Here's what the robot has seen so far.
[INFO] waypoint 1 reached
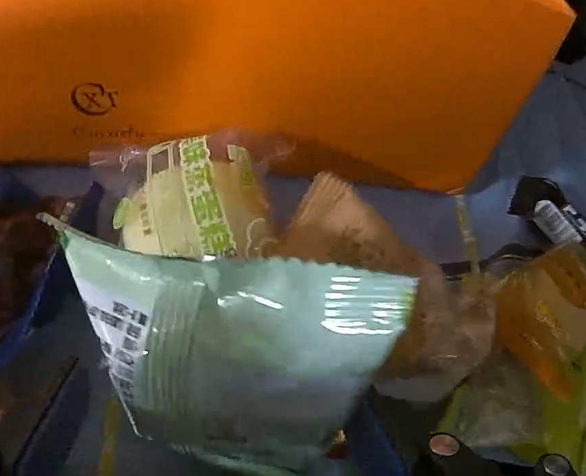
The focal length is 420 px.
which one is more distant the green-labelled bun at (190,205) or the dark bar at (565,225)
dark bar
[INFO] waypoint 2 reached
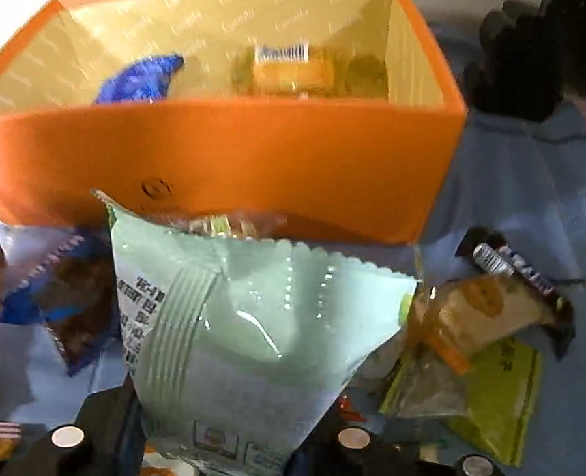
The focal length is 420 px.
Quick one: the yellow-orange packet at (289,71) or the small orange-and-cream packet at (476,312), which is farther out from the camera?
yellow-orange packet
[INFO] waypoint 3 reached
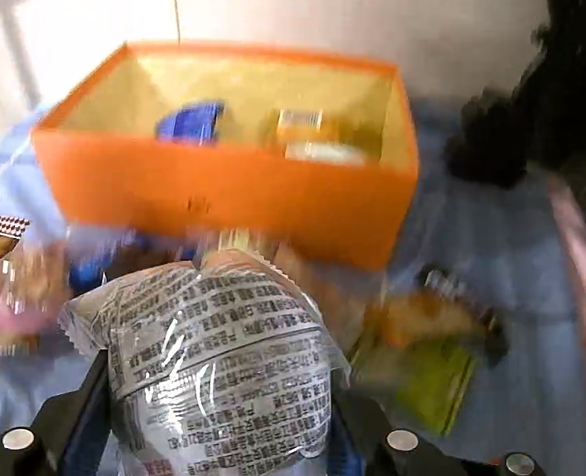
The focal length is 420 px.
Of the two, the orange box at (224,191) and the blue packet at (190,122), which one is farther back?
blue packet
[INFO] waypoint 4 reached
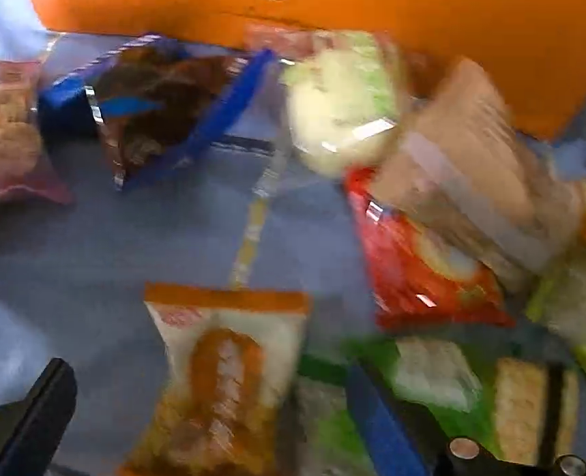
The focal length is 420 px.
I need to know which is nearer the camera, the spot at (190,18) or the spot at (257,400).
spot at (257,400)
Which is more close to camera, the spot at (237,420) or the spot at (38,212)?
spot at (237,420)
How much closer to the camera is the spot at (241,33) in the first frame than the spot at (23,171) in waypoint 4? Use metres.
0.025
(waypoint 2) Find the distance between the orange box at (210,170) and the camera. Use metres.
0.230
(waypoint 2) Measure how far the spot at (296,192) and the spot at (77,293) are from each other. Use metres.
0.138
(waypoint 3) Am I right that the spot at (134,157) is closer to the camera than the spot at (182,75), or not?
Yes
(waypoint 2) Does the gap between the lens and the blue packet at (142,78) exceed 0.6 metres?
No
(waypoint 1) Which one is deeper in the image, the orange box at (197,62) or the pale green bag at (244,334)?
orange box
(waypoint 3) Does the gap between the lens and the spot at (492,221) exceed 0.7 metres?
No
